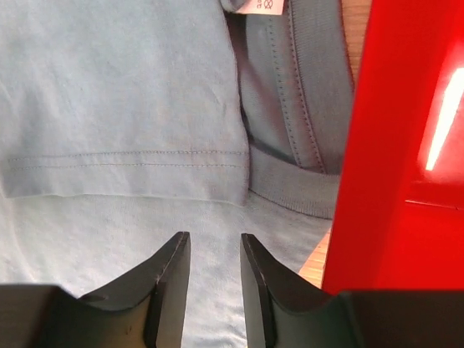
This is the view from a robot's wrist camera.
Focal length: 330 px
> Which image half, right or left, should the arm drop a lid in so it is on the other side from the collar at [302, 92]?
left
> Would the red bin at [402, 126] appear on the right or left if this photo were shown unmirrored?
right
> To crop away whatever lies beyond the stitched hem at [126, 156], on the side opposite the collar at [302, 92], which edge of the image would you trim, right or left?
left
